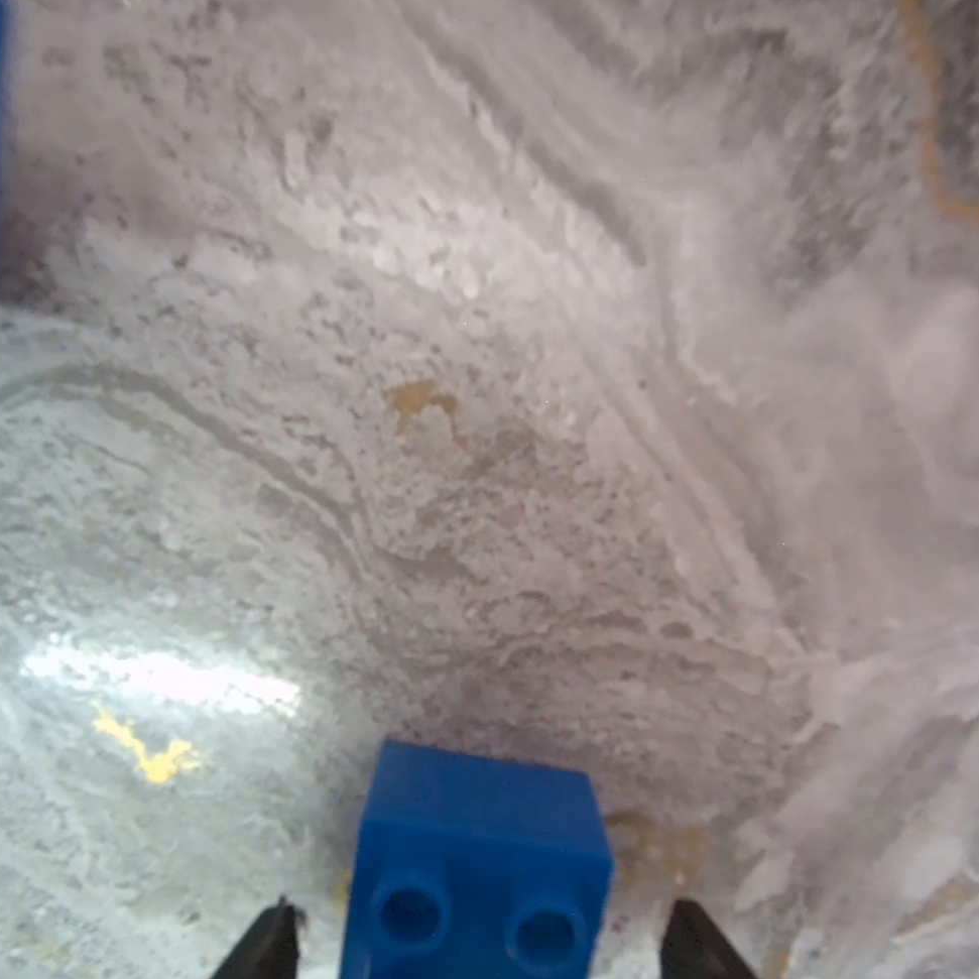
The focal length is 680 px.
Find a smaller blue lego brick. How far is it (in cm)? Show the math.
Pixel: (480, 886)
Endpoints: (350, 899), (595, 939)
Apparent size = sqrt((595 - 350)^2 + (939 - 899)^2) = 248 px
Real size ≈ 3.0 cm
Distance from the camera = focal length * real size / apparent size = 680 * 3.0 / 248 = 8.2 cm
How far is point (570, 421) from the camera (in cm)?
8.9
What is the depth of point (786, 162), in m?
0.082
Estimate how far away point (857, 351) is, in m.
0.087
